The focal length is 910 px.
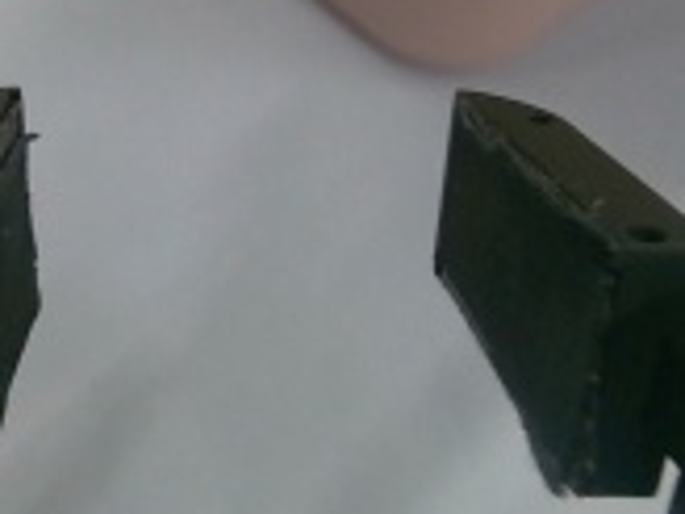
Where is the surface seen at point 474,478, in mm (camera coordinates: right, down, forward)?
(19, 34, 149)

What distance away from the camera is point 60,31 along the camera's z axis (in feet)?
0.56

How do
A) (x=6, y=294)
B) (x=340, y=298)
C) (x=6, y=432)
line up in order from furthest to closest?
(x=340, y=298) → (x=6, y=432) → (x=6, y=294)

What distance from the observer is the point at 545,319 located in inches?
3.60

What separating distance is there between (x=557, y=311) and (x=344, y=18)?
110 millimetres

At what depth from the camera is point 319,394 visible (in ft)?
0.49

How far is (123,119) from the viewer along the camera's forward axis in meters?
0.17

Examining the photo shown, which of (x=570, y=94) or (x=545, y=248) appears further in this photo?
(x=570, y=94)

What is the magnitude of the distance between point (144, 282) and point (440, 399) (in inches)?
2.05

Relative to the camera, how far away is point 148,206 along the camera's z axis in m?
0.16

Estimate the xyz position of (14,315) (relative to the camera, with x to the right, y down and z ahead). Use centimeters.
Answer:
(-3.5, 0.6, 9.3)

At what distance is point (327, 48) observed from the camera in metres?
0.18

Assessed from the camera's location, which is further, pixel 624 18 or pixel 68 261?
pixel 624 18

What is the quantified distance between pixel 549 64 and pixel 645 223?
0.11m

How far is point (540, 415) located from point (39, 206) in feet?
0.32

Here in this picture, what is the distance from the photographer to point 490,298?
0.10 m

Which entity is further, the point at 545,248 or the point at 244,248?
the point at 244,248

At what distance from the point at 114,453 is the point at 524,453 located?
0.06 meters

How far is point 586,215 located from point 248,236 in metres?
0.08

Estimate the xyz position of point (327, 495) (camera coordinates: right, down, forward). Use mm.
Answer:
(-3, 36, 143)

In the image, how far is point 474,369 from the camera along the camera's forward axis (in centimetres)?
15.7

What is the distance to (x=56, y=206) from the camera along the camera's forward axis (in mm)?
155

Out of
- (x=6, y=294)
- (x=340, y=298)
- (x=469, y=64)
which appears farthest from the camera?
(x=469, y=64)
